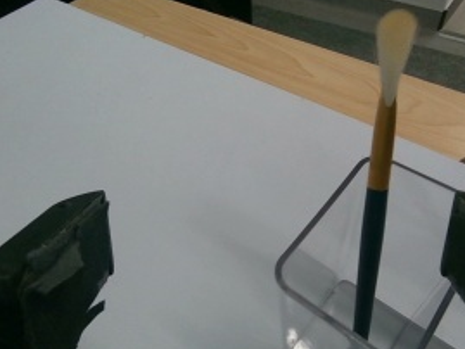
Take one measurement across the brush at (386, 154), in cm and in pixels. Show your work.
Physical size ≈ 9.9 cm
Edges: (376, 288), (398, 9)
Apparent size = √((398 - 376)² + (288 - 9)²) = 280 px
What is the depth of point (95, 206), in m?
0.083
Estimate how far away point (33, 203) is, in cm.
27.3
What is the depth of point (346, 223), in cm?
15.0
